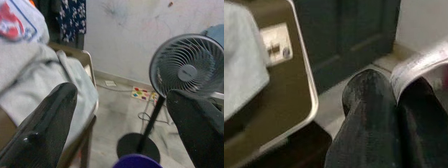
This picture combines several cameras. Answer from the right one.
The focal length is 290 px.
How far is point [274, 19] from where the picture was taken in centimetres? Around 43.0 centimeters.
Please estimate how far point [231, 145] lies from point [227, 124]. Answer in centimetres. Straight line: 3.5 centimeters.
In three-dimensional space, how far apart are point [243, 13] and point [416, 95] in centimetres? They're about 36.3 centimeters apart.
